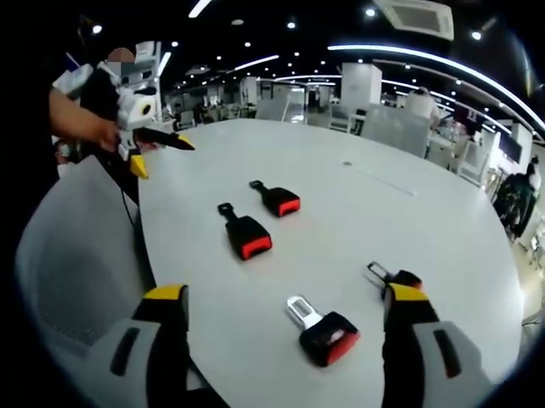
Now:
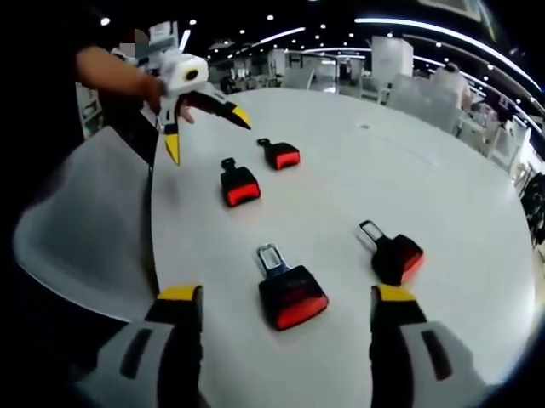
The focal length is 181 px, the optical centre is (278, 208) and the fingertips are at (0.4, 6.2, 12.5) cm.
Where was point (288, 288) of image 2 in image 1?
[327, 334]
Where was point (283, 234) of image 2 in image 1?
[302, 282]
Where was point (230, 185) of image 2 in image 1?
[241, 238]
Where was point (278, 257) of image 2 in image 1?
[309, 306]
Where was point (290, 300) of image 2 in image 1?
[331, 343]
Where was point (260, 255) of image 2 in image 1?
[290, 307]
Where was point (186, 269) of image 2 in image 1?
[223, 330]
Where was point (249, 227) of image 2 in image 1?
[268, 279]
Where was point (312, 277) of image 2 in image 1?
[346, 320]
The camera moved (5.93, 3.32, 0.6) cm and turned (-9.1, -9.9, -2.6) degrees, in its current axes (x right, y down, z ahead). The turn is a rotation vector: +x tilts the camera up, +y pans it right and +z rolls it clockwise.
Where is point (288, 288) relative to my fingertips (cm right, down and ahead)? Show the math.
Same point in image 1: (327, 334)
Lens distortion: too large to triangulate
Depth ≈ 13.2 cm
Right of the camera ≈ 0.8 cm
Down from the camera ≈ 6.3 cm
From the fingertips = (right, down, depth) - fingertips = (0.8, 6.3, 13.2) - (0.4, 6.2, 12.5) = (0.4, 0.1, 0.7) cm
Would the fingertips close on that exact spot? maybe
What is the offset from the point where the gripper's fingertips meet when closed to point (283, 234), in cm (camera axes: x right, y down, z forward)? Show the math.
Same point in image 1: (302, 282)
Lens distortion: small
Corrected for the turn = (302, 282) rotated by (9.1, 9.9, 2.6) degrees = (330, 254)
Disparity in x = 330 - 283 = 47 px
Pixels from centre = 330 - 278 = 52 px
Depth = (focal length · move right - pixels from centre · move ahead) / disparity = (181 · 5.93 - 52 · 0.6) / 47 = (1073.33 - 31.2) / 47 = 1042.13 / 47 = 22.2 cm
Right of the camera = (x - centre x) · depth / focal length = (283 - 278) · 22.2 / 181 = 0.6 cm
Down from the camera = (y - centre y) · depth / focal length = (234 - 208) · 22.2 / 181 = 3.2 cm
From the fingertips = (right, down, depth) - fingertips = (0.6, 3.2, 22.2) - (0.4, 6.2, 12.5) = (0.2, -3.0, 9.7) cm
Would the fingertips close on that exact spot? no
